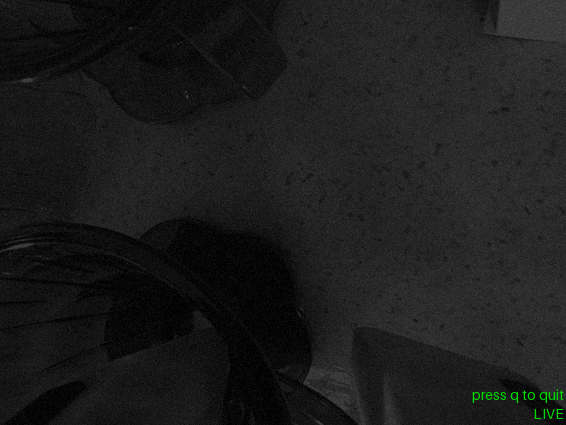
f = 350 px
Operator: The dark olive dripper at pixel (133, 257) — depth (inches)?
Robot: 2.8 inches
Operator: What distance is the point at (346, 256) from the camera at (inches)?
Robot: 5.7 inches
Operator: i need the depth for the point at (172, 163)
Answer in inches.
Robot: 6.2 inches
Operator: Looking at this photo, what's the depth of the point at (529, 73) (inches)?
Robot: 5.1 inches
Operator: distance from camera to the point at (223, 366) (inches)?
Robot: 3.3 inches
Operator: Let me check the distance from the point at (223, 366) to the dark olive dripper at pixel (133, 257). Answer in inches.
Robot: 1.4 inches
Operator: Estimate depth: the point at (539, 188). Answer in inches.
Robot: 5.1 inches
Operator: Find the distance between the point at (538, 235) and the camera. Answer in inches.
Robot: 5.2 inches
